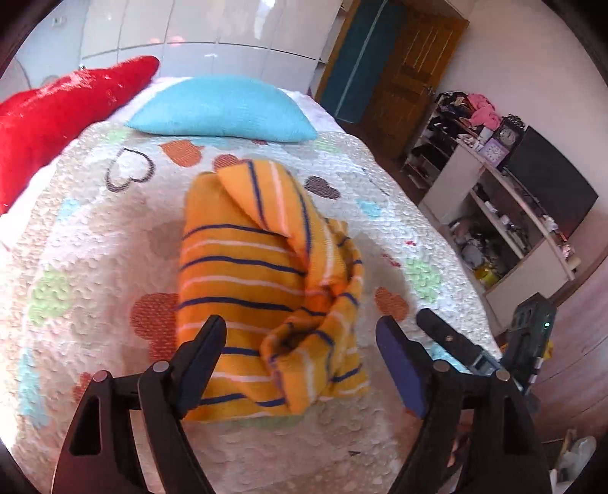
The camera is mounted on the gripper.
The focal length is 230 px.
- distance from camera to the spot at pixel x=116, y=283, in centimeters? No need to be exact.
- Roughly 21 centimeters.
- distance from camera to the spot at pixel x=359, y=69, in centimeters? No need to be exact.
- Roughly 223 centimeters.
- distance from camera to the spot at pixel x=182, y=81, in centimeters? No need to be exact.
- Roughly 38 centimeters.
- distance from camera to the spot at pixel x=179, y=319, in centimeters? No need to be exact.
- Roughly 16 centimeters.
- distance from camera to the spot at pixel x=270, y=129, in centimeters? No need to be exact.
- Roughly 46 centimeters.
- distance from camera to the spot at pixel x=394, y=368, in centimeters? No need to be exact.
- Roughly 9 centimeters.
